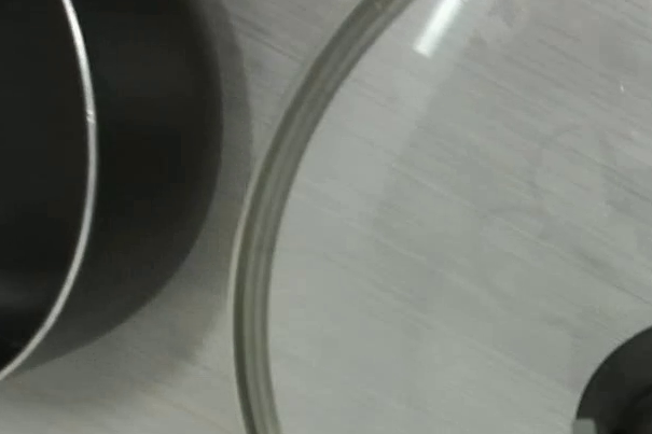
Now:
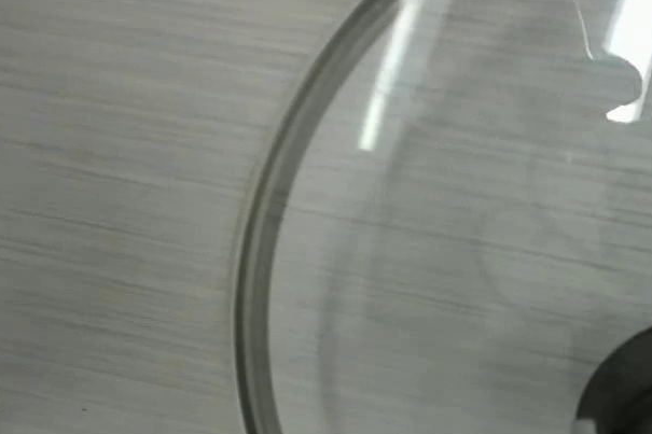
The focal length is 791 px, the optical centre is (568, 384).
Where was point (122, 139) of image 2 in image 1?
[429, 153]
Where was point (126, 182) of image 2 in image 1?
[418, 180]
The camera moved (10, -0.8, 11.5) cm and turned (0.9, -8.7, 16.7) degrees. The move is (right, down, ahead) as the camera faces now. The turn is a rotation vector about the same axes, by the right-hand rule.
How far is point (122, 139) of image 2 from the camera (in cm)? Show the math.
Match in image 1: (429, 153)
Lens distortion: small
Without the rotation = (429, 153) rotated by (-0.9, 8.7, -16.7) degrees = (492, 202)
Parallax in x = 492 - 122 = 370 px
Pixels from centre = 492 - 568 = -76 px
Depth = (focal length * move right - pixels from centre * move ahead) / parallax = (791 * 10 - (-76) * 11.5) / 370 = (7910 - (-874)) / 370 = 8784 / 370 = 23.7 cm
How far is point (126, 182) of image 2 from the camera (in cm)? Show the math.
Match in image 1: (418, 180)
Lens distortion: small
Without the rotation = (418, 180) rotated by (-0.9, 8.7, -16.7) degrees = (490, 231)
Parallax in x = 490 - 126 = 364 px
Pixels from centre = 490 - 568 = -78 px
Depth = (focal length * move right - pixels from centre * move ahead) / parallax = (791 * 10 - (-78) * 11.5) / 364 = (7910 - (-897)) / 364 = 8807 / 364 = 24.2 cm
